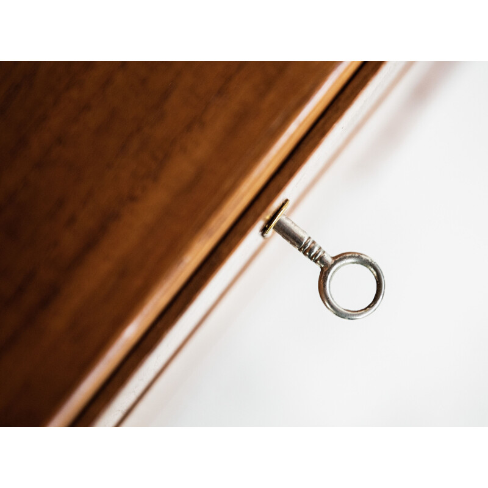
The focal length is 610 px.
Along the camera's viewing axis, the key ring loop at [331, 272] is 20.3 cm out.
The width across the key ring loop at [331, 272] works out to 2.2 cm.
